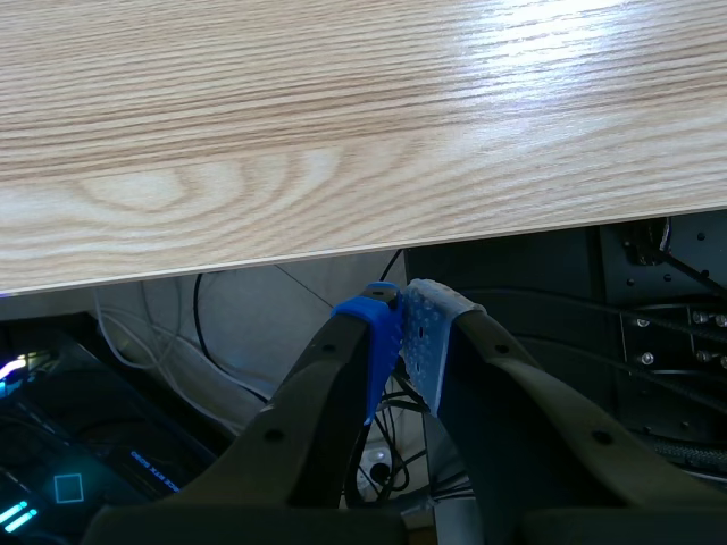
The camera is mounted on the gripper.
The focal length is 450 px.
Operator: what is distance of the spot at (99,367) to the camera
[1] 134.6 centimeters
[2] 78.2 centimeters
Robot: 2
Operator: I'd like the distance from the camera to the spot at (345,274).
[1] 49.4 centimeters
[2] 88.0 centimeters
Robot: 2
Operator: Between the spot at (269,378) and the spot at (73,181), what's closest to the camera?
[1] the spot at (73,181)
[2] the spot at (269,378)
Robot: 1
